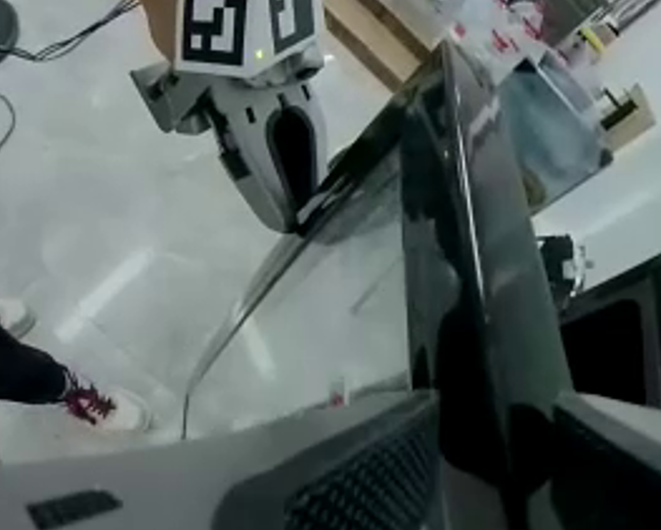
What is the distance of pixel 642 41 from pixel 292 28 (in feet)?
9.435

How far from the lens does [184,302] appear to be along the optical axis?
1.171 meters

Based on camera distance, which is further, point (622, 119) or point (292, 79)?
point (622, 119)

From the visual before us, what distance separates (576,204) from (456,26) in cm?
134.5

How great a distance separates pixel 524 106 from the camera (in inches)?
45.27

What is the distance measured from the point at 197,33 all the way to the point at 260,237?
1125mm

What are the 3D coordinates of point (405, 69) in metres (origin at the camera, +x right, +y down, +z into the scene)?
(0.369, -1.125, 2.005)

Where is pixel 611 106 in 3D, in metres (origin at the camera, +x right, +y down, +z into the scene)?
(1.122, -0.663, 1.176)

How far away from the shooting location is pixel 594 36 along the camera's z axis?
2.372 metres

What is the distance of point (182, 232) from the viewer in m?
1.240

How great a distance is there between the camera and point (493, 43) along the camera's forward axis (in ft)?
5.321

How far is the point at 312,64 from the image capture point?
274mm

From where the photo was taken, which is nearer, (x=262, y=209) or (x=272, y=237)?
(x=262, y=209)

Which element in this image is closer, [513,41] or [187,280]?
[187,280]

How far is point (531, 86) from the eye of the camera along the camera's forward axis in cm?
108.8

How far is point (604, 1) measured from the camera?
1707mm

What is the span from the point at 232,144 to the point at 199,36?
75 mm
